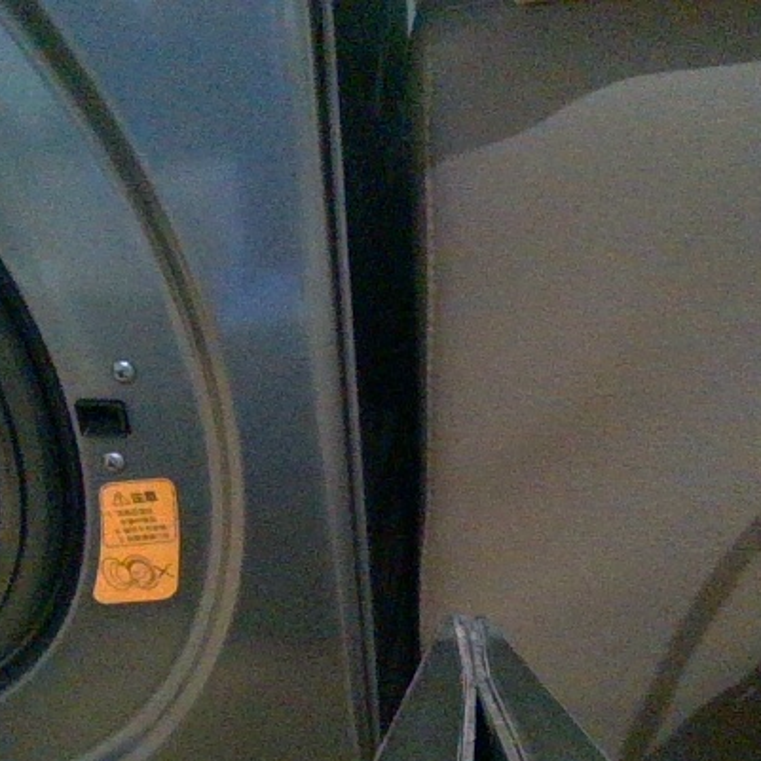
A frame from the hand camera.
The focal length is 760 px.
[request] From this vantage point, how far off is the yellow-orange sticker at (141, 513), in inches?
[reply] About 12 inches.
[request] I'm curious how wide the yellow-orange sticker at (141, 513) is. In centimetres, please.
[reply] 3 centimetres, roughly.
